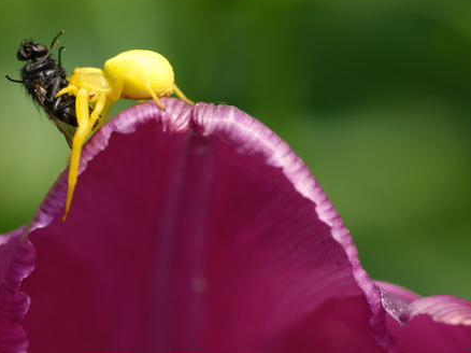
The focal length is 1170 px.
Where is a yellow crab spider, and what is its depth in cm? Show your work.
Pixel: (113, 88)
Edges: (63, 220), (156, 54)
Apparent size = √((156 - 63)² + (220 - 54)²) = 190 px
Real size ≈ 1.4 cm
Depth = focal length × real size / apparent size = 1170 × 1.4 / 190 = 8.6 cm
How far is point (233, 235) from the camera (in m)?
0.077
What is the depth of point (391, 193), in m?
0.127
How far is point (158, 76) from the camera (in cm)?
8.4
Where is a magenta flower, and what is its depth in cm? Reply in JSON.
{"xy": [169, 262], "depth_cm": 7.9}
